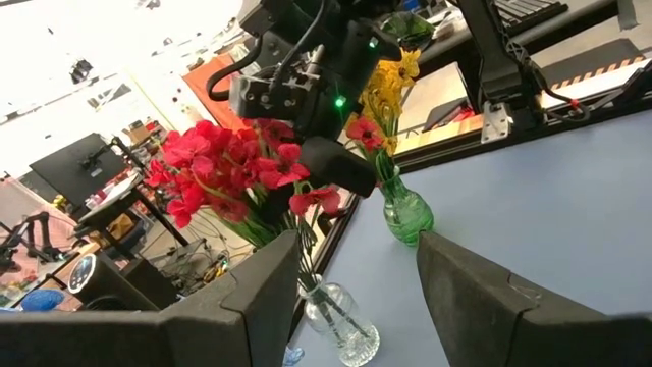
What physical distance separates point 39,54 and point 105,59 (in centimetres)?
66.2

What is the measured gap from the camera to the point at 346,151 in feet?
0.80

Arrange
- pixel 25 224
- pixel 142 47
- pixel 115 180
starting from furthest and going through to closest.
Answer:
1. pixel 142 47
2. pixel 115 180
3. pixel 25 224

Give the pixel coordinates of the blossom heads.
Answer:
(318,199)

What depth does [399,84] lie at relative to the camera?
1.193 ft

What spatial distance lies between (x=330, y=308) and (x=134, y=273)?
2.50 m

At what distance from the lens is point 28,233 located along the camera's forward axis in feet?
8.85

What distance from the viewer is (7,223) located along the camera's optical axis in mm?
2703

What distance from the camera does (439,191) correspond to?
25.09 inches

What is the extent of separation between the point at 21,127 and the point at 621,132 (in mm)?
5277

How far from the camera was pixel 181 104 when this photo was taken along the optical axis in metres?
4.82

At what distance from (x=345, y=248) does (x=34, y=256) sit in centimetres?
313.2

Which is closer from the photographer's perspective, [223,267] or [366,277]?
[366,277]

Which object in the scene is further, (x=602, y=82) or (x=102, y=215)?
(x=102, y=215)

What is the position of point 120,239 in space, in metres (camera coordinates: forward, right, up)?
(3.458, -2.201, -0.554)

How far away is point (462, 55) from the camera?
3.127 feet

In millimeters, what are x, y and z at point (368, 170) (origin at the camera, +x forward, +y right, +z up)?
(252, 30, 12)

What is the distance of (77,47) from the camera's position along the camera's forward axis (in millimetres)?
4135
